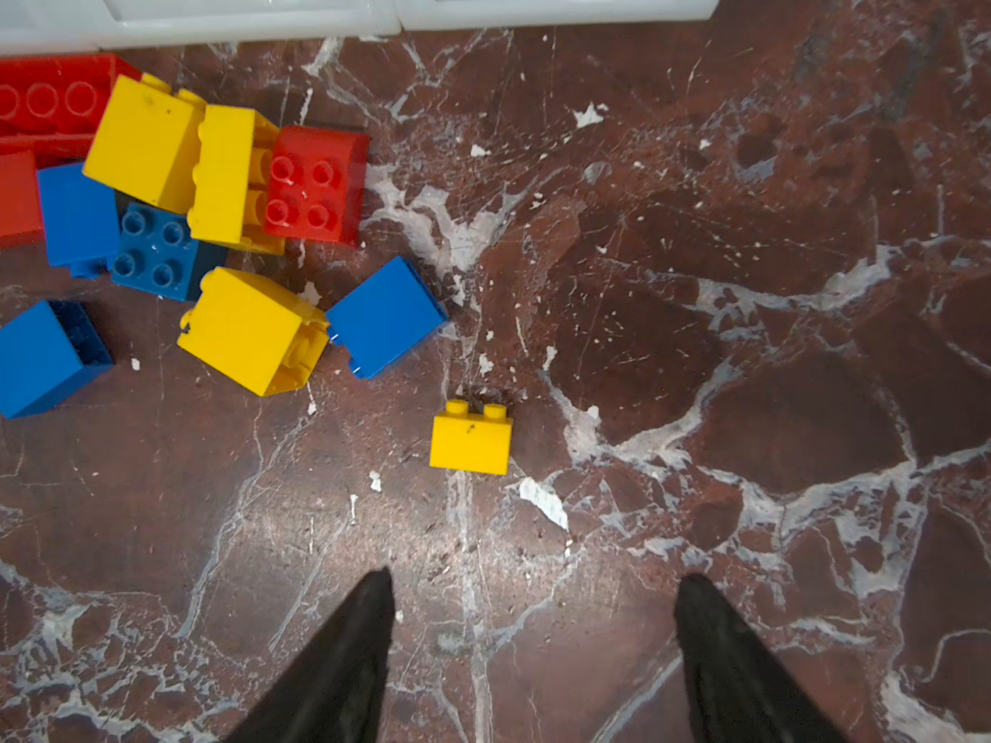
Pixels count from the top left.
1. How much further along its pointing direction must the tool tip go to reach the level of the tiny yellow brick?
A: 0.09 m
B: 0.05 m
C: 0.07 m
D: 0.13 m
A
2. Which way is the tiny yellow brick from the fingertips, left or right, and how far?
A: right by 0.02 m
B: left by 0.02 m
B
